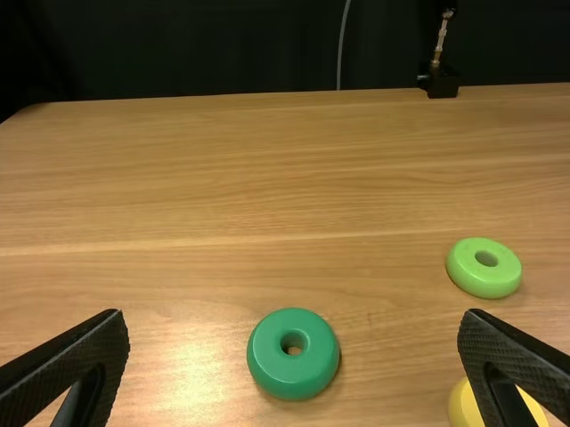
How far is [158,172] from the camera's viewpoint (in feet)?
1.33

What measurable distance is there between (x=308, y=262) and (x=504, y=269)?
0.15 m

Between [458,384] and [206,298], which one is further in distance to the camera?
[206,298]

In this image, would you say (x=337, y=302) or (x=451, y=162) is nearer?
(x=337, y=302)

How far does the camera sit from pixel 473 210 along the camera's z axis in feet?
1.11

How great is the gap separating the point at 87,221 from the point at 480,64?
2.160 feet

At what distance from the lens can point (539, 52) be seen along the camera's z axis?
0.60 m

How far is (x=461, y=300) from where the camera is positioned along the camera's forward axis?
0.26 metres

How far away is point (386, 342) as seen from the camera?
235 mm

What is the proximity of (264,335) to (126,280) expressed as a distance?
0.13m

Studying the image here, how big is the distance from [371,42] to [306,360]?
0.55m

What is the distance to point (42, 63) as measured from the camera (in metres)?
0.58

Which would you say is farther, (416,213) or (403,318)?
(416,213)

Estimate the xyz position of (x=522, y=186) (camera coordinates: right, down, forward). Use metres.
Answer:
(0.249, -0.027, 0.366)

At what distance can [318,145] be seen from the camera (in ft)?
1.45

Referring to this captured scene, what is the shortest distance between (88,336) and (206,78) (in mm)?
606

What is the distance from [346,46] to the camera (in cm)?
58.5

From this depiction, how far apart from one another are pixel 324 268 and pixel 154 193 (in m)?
0.20

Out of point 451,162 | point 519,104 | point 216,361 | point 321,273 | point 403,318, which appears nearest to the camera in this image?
point 216,361

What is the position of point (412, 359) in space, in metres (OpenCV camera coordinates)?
(0.081, 0.096, 0.225)

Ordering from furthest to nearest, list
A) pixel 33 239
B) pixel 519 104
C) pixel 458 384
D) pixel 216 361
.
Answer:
pixel 519 104 > pixel 33 239 > pixel 216 361 > pixel 458 384

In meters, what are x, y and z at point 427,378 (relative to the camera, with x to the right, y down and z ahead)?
(0.087, 0.104, 0.215)

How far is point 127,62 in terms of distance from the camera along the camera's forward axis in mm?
589
